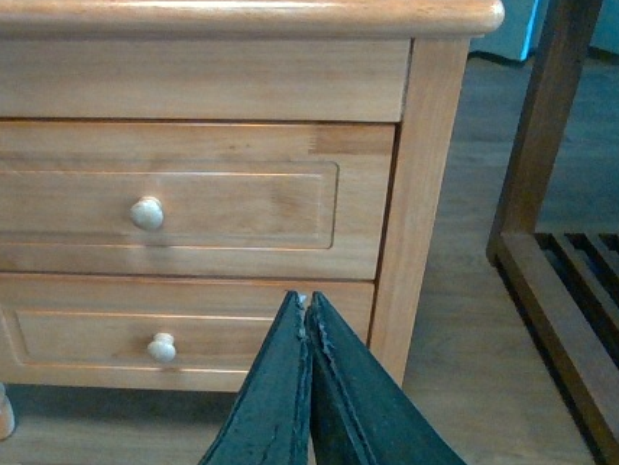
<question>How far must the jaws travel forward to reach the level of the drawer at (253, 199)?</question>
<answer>About 303 millimetres</answer>
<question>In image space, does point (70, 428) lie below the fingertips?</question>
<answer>Yes</answer>
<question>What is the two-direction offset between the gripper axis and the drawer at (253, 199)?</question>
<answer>Left by 1 millimetre / down by 170 millimetres</answer>
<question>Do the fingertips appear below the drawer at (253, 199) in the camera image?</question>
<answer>Yes</answer>
